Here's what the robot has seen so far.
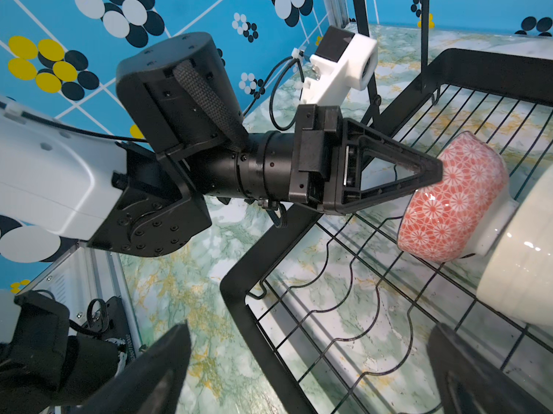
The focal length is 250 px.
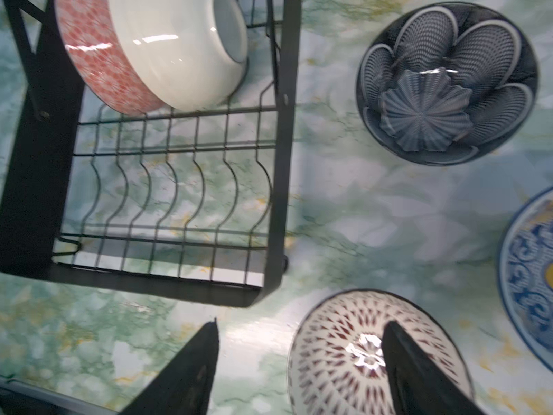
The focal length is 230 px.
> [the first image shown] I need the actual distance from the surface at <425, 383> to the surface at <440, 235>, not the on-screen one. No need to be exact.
Best guess: 12 centimetres.
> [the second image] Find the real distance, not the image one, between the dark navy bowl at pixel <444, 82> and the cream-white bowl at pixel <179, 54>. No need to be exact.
They're about 21 centimetres apart.
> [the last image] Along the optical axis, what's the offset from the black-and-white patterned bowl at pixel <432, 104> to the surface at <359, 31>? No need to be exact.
5 centimetres behind.
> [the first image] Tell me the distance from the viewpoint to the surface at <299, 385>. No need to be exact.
Its depth is about 23 centimetres.
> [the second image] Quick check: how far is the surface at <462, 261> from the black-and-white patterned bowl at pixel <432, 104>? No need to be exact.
That's roughly 13 centimetres.
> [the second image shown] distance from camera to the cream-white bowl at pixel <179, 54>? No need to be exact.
18 centimetres or so.
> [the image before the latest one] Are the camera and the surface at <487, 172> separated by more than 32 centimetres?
no
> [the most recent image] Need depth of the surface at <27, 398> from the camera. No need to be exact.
30 centimetres or so.
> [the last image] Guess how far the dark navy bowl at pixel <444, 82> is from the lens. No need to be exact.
The depth is 18 centimetres.
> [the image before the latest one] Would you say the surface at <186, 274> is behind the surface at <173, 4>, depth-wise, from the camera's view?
no
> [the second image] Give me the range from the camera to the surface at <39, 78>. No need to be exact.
Approximately 27 centimetres.
